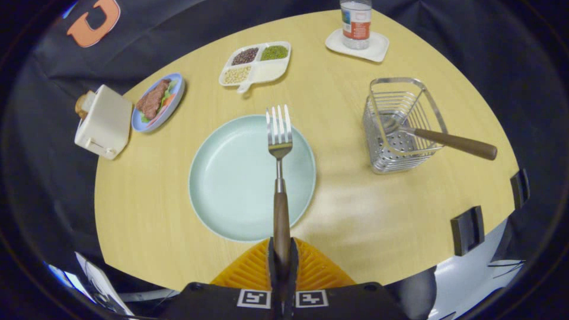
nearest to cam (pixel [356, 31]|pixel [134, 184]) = pixel [356, 31]
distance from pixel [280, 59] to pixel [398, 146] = 30.4 centimeters
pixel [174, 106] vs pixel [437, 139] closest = pixel [437, 139]
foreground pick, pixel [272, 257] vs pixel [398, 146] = pixel [272, 257]
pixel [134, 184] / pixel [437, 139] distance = 56.1 centimeters
